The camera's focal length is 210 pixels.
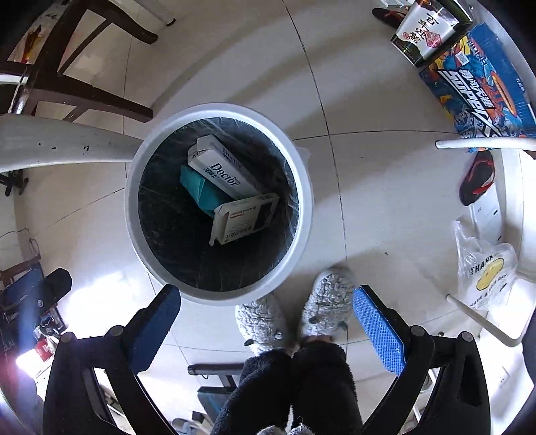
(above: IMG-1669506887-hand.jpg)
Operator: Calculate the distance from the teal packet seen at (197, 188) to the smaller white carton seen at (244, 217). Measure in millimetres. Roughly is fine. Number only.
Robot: 80
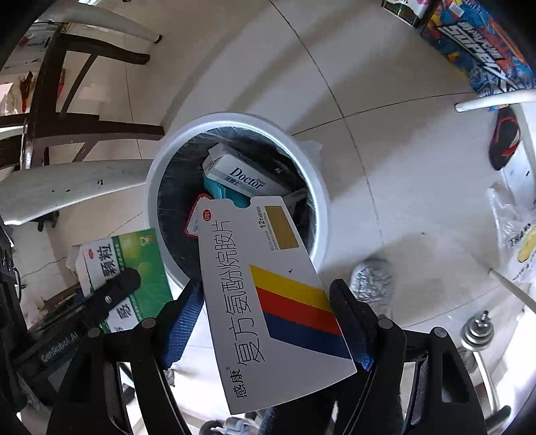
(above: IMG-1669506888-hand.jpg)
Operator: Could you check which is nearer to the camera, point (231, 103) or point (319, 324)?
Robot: point (319, 324)
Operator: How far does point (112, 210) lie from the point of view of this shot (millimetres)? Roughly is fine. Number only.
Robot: 649
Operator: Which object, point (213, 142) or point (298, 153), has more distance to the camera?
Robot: point (213, 142)
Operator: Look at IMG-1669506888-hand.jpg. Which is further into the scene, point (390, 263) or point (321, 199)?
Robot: point (390, 263)
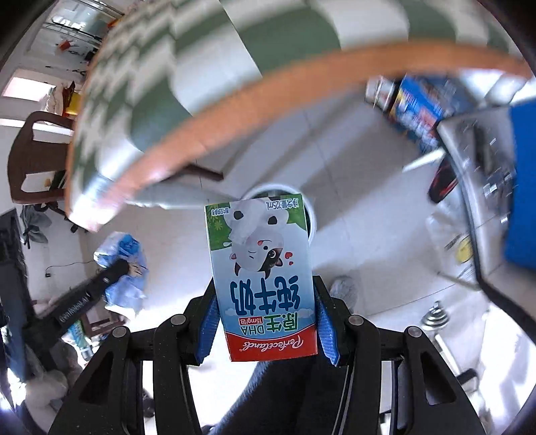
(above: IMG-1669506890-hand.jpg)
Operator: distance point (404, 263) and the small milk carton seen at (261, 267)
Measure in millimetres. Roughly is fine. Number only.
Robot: 841
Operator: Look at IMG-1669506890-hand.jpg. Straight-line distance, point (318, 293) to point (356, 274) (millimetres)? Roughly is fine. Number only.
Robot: 769
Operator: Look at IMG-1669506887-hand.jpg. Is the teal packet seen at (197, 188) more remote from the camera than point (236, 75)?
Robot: no
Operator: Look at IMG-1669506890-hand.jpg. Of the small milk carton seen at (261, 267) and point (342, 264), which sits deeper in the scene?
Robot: point (342, 264)
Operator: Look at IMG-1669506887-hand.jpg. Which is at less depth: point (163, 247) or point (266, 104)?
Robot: point (163, 247)
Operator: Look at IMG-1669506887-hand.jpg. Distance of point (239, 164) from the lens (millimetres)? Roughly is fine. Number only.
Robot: 279
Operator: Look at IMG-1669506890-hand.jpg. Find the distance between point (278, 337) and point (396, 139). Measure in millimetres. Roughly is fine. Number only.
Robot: 907
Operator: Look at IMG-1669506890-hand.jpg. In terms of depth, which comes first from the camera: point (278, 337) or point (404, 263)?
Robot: point (278, 337)
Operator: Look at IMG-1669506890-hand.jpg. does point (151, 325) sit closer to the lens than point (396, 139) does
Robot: no
